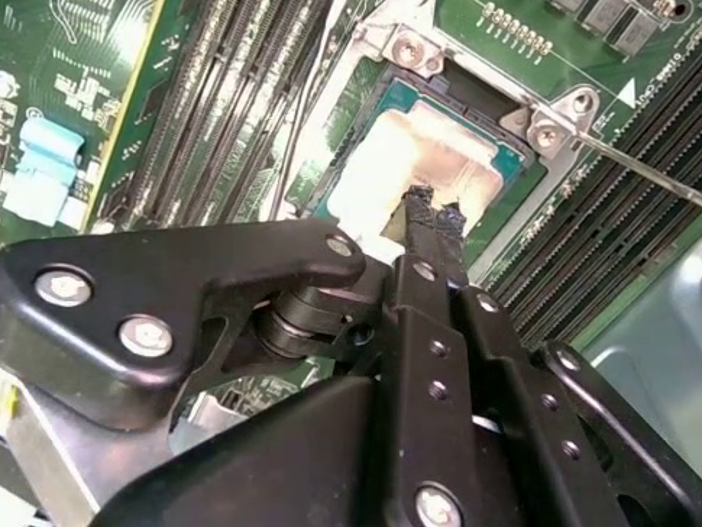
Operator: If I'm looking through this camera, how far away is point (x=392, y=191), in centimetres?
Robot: It's about 17.3 centimetres away.
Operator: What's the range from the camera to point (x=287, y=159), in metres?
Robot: Looks like 0.177 metres.
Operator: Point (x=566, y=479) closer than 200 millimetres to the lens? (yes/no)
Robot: yes
